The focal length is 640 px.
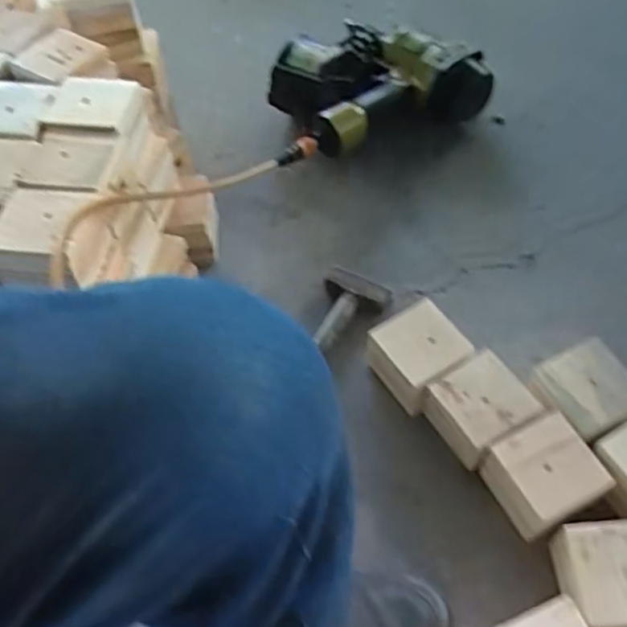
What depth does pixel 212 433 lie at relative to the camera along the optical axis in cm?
26.0

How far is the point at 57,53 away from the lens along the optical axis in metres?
0.80

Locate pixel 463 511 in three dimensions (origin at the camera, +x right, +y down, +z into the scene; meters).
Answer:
(0.175, 0.231, 0.749)

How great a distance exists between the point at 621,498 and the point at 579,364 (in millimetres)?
159

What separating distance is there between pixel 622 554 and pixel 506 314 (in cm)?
36.2

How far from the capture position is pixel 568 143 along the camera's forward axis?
1.43m

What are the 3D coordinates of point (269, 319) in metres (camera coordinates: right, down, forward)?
(-0.020, 0.003, 0.294)

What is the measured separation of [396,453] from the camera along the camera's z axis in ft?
2.62

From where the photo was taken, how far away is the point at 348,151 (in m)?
1.07

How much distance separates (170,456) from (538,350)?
2.350 feet

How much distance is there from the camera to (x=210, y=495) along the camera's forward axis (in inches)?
10.31

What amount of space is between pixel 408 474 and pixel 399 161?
1.603ft

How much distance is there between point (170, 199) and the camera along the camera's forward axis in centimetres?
82.1

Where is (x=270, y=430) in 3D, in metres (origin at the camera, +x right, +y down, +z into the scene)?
(-0.018, 0.049, 0.266)

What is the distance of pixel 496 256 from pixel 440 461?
1.123 ft

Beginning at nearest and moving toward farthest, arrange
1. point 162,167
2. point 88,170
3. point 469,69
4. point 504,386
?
point 88,170 < point 504,386 < point 162,167 < point 469,69

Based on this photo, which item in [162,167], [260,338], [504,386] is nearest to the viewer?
[260,338]

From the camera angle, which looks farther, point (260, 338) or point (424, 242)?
point (424, 242)

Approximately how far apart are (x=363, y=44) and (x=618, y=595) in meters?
1.09

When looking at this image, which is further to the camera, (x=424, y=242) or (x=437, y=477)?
(x=424, y=242)

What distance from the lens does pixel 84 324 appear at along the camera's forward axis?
0.29 meters

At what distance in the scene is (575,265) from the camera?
0.94 meters

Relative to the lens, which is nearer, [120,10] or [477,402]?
[477,402]
